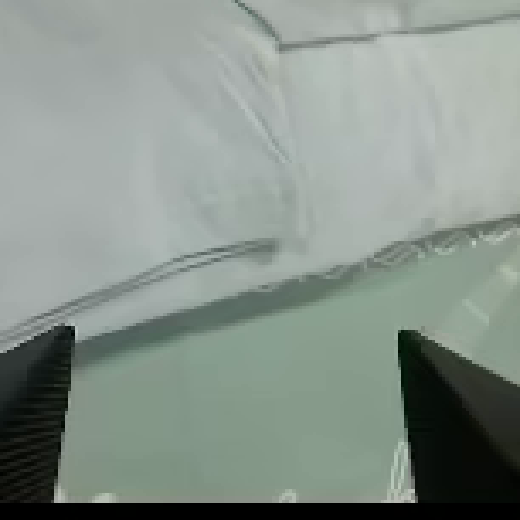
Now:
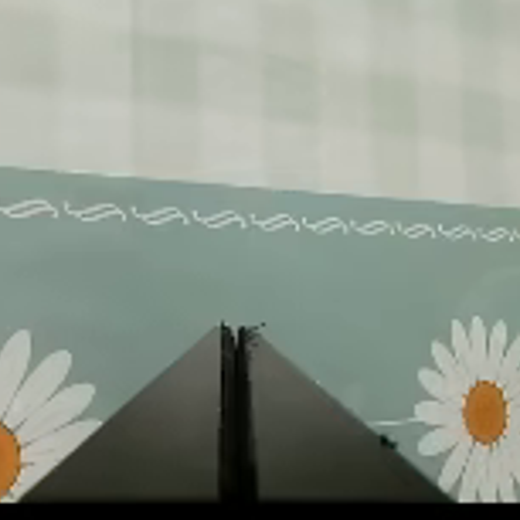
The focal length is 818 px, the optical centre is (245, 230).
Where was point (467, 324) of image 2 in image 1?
out of view
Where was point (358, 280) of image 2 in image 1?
[439, 313]
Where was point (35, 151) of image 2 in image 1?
[38, 256]
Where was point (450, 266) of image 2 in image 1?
out of view
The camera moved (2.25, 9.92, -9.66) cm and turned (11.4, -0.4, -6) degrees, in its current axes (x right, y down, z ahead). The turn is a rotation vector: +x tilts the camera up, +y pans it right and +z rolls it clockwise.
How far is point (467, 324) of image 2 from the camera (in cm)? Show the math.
Same point in image 1: out of view, so can't triangulate
Depth by eye ≈ 51.9 cm
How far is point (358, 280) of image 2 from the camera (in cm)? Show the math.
Same point in image 1: (439, 313)
Lens distortion: small
Corrected for the turn = (439, 313) rotated by (-11.4, 0.4, 6) degrees = (435, 505)
Parallax in y = 505 - 280 = 225 px
Pixels from centre = 505 - 230 = 275 px
Depth = (focal length · move down - pixels from centre · move ahead) / parallax = (818 · 9.92 - 275 · (-9.66)) / 225 = (8114.56 - (-2656.5)) / 225 = 10771.06 / 225 = 47.9 cm
